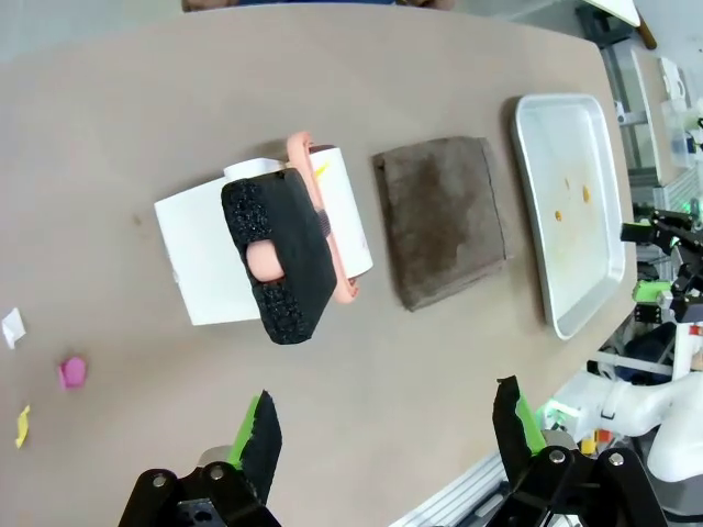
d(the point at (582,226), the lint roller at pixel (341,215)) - 0.49 m.
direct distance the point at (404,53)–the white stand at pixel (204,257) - 0.31 m.
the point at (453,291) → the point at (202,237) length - 0.28 m.
